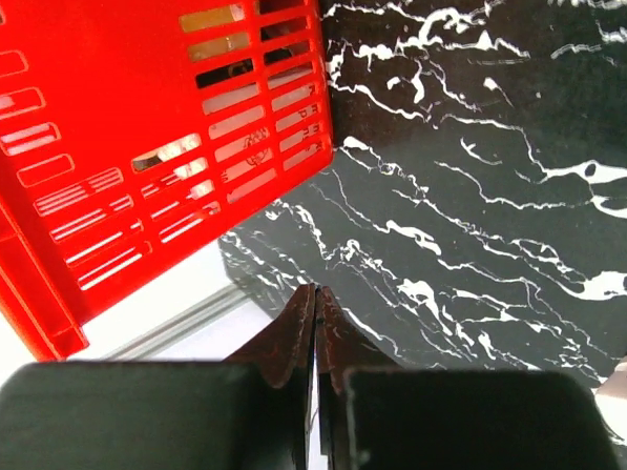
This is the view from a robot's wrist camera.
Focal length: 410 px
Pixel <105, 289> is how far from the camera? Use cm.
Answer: Approximately 22.7 cm
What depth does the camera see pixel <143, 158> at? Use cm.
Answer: Approximately 23.0 cm
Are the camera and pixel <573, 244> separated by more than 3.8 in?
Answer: Yes
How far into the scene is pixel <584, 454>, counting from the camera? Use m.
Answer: Approximately 0.029 m
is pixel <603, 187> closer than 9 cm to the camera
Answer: No
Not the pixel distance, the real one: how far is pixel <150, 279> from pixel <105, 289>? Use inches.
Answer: Approximately 1.0 in
